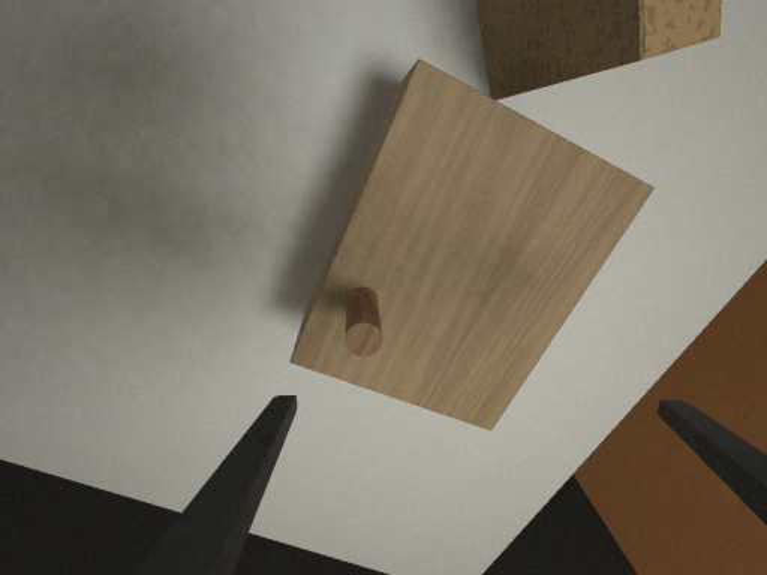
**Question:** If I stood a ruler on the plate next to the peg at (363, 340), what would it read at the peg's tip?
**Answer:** 3.4 cm

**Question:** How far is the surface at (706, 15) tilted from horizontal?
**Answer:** 0°

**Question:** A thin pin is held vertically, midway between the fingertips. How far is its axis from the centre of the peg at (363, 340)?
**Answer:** 3.0 cm

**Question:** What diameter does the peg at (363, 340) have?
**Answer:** 1.3 cm

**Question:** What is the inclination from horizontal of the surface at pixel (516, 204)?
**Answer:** 0°

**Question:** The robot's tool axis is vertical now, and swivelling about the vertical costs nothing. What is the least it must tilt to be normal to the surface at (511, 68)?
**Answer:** 90°

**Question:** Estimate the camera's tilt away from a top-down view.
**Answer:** 22°

